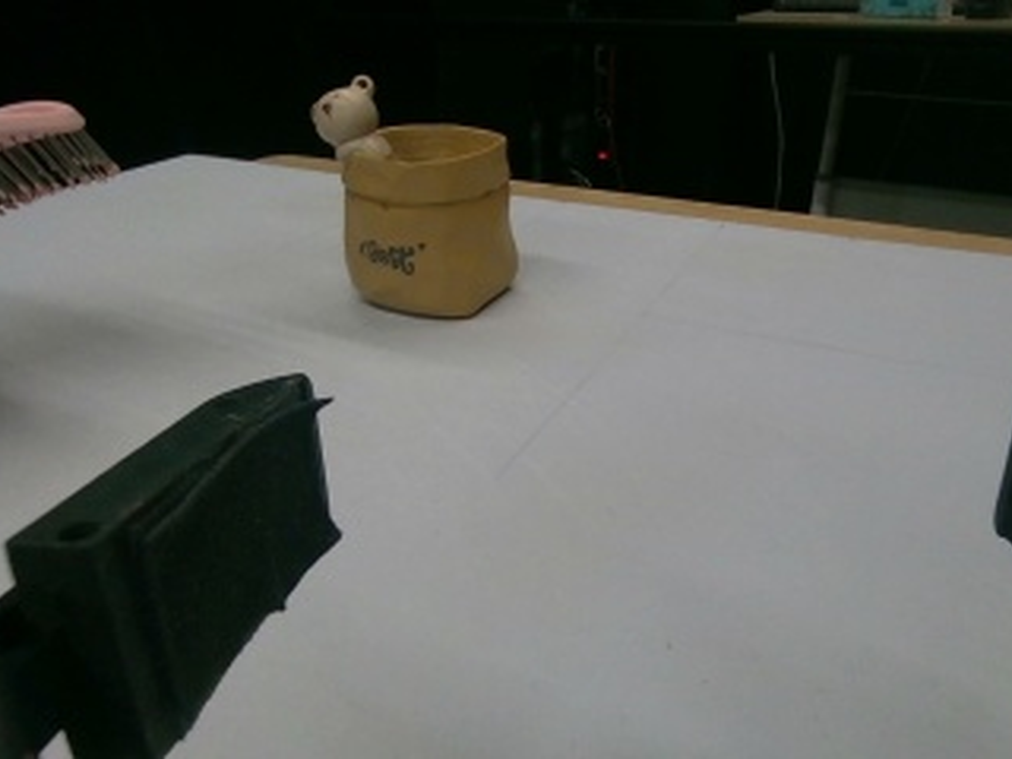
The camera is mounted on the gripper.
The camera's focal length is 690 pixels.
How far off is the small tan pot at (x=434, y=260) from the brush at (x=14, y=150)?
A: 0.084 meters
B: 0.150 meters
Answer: B
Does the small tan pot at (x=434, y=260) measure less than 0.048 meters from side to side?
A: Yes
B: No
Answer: B
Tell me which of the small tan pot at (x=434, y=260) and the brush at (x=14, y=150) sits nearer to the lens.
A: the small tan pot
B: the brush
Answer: B
